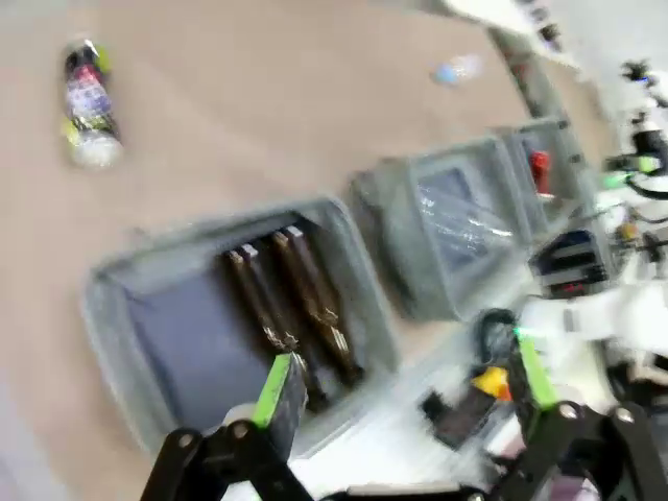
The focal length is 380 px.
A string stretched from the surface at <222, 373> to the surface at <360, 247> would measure twenty centimetres.
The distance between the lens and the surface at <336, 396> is forty-two centimetres.
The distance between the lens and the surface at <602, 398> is ninety-six centimetres.
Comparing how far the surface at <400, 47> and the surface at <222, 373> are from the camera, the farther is the surface at <400, 47>.
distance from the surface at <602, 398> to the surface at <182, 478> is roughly one hundred thirty-four centimetres
